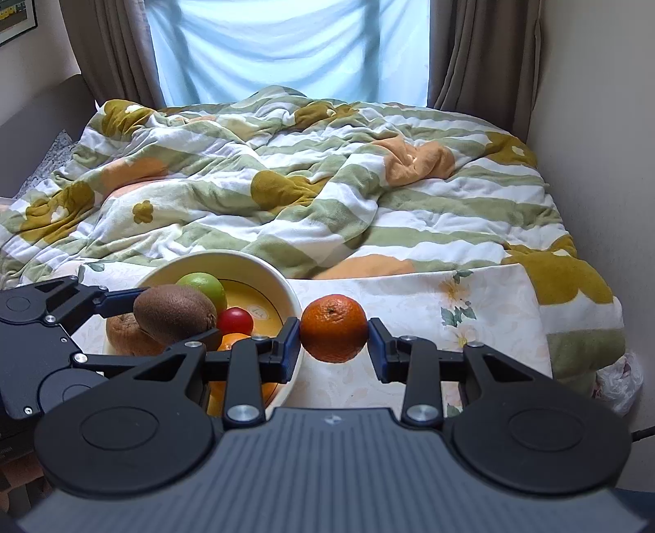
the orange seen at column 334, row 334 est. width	29mm
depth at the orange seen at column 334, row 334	122mm
